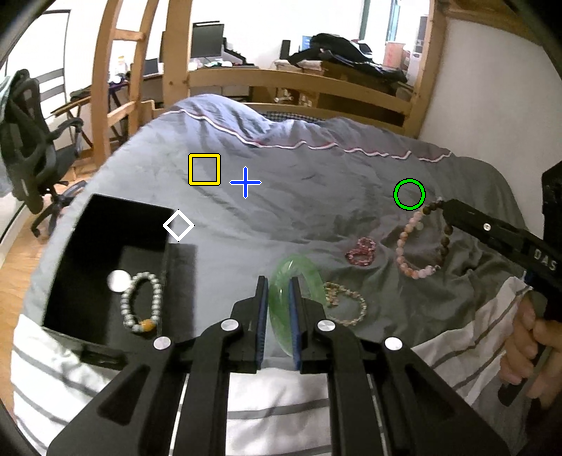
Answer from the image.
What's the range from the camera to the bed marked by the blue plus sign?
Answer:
37.1 cm
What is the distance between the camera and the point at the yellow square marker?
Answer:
35.6 cm
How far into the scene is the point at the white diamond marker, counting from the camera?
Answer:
29.5 cm
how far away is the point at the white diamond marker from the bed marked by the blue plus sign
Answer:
14.0 cm
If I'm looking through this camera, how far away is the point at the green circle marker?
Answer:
40.8 cm
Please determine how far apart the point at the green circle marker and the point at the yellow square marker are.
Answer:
42.1 cm
